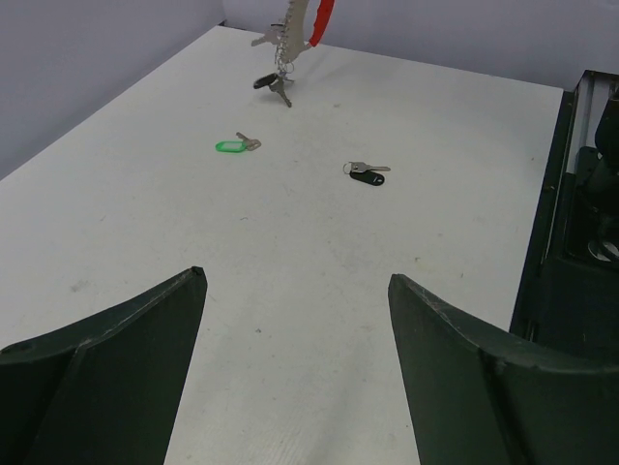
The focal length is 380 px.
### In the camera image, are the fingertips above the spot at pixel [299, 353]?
Yes.

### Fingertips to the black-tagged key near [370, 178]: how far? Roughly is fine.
About 38cm.

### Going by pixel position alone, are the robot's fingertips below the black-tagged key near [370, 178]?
Yes.

